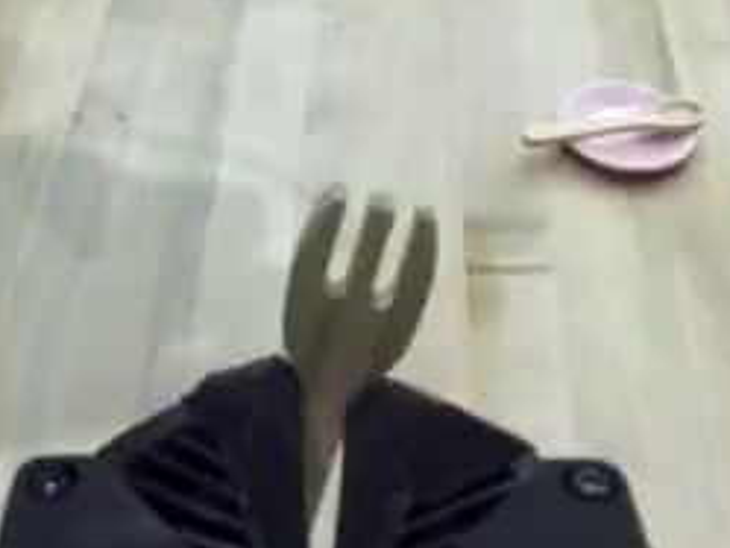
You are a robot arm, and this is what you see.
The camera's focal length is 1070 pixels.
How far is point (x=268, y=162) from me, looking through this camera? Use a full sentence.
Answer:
The depth of point (x=268, y=162) is 61.1 cm.
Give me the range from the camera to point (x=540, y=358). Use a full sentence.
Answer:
The estimated depth of point (x=540, y=358) from the camera is 52.2 cm.
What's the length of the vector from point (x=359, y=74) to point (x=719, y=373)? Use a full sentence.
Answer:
distance from point (x=359, y=74) to point (x=719, y=373) is roughly 28.6 cm
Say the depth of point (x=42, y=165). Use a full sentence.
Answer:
The range from the camera to point (x=42, y=165) is 60.5 cm.
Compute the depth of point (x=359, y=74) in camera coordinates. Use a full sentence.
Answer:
The range from the camera to point (x=359, y=74) is 67.0 cm.
